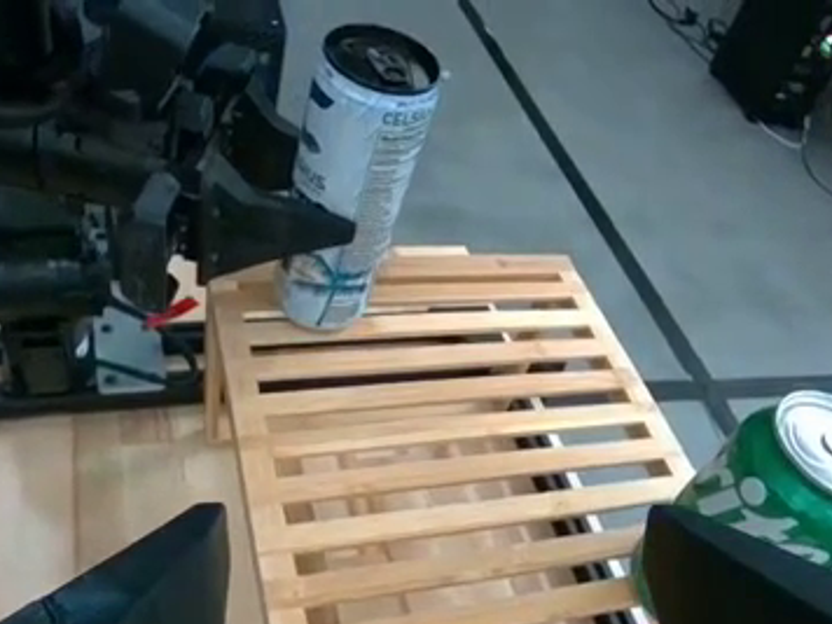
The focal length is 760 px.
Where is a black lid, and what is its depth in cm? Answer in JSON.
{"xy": [377, 54], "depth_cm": 34.1}
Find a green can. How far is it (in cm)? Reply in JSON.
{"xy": [802, 482], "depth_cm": 27.9}
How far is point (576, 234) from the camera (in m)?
2.42
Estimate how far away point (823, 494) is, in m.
0.28
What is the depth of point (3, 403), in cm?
54.9
